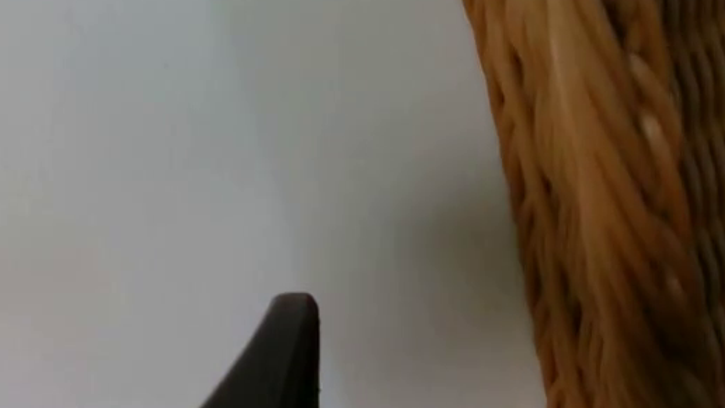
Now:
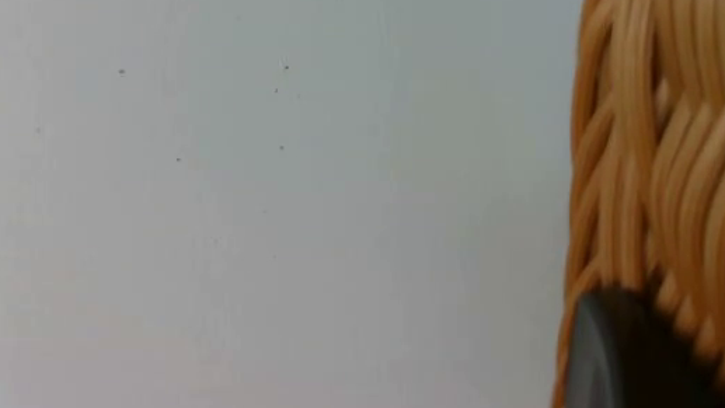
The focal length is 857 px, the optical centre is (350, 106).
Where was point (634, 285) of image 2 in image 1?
moved
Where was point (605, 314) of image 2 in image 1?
on the gripper
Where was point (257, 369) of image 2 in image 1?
out of view
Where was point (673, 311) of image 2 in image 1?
moved
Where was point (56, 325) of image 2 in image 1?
out of view
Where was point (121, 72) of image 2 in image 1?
out of view
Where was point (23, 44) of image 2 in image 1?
out of view
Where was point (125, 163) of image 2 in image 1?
out of view
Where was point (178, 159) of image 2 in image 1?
out of view
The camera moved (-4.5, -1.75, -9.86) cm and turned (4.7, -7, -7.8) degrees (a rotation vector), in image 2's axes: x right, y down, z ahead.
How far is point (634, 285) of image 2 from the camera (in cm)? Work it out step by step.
Match in image 1: it moved, so can't triangulate
Depth by eye ≈ 12.6 cm
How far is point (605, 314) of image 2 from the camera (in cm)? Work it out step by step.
Match in image 1: it moves with the camera, so can't triangulate
Depth by eye ≈ 11.2 cm
